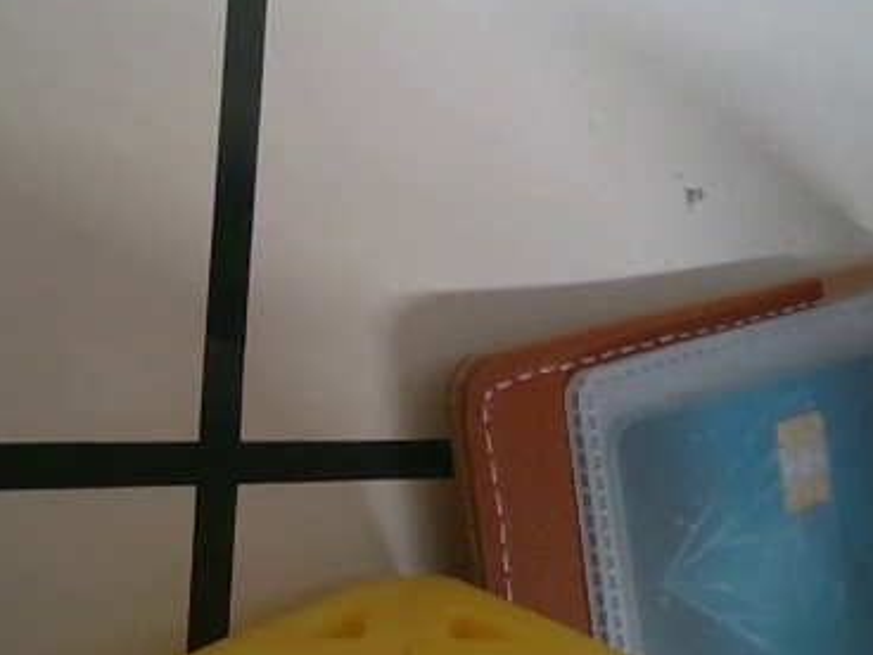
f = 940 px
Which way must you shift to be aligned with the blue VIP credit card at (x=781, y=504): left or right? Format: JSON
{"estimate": "right"}
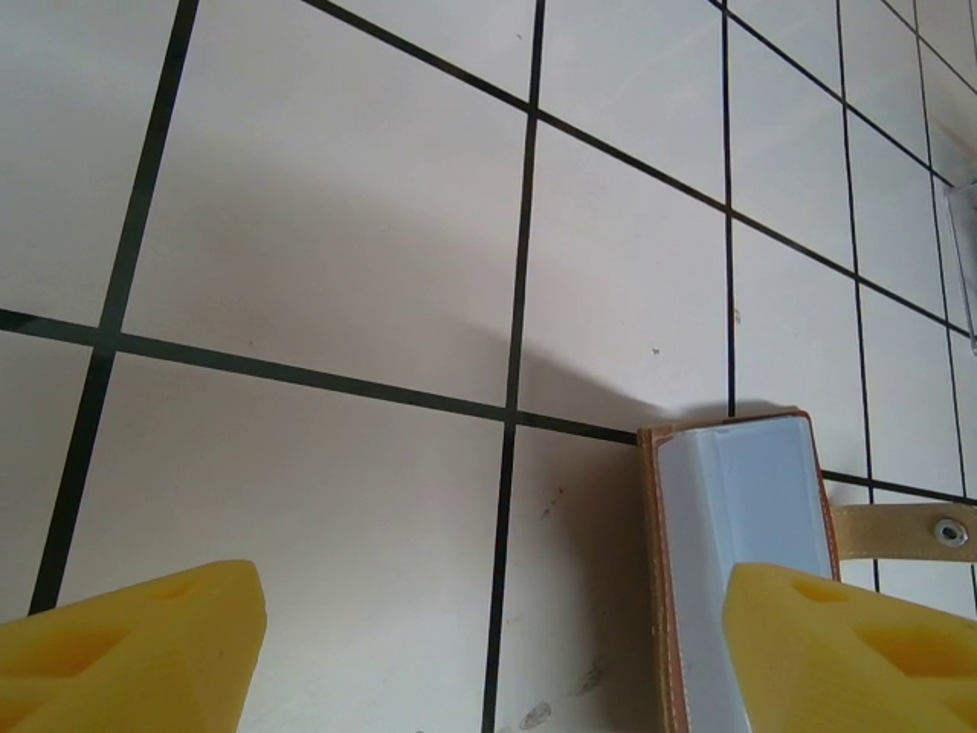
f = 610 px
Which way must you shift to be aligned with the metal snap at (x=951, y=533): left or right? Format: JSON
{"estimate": "right"}
